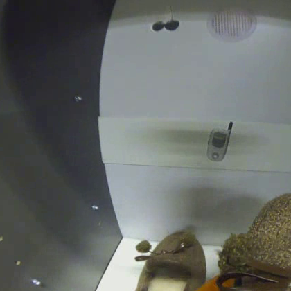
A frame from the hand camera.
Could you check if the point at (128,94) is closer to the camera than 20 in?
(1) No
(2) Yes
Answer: 2
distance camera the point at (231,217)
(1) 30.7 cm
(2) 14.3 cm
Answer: 1
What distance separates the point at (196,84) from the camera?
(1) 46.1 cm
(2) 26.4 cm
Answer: 2
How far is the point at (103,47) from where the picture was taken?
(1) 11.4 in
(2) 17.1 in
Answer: 1
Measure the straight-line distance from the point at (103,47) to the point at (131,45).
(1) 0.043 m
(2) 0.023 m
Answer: 1
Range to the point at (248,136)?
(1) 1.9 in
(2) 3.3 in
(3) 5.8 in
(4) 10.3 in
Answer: 4
